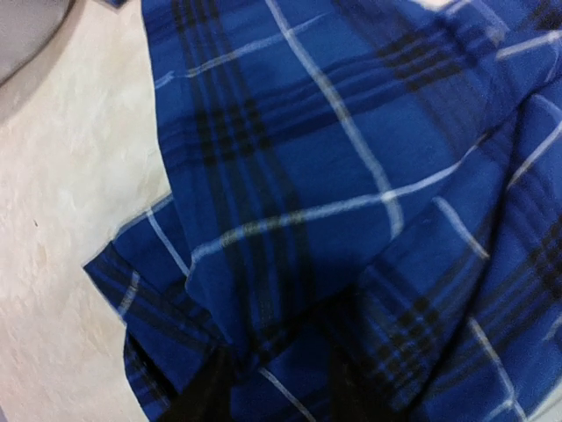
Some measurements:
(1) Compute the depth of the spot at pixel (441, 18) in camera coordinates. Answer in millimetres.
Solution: 145 millimetres.
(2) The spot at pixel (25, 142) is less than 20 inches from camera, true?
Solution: Yes.
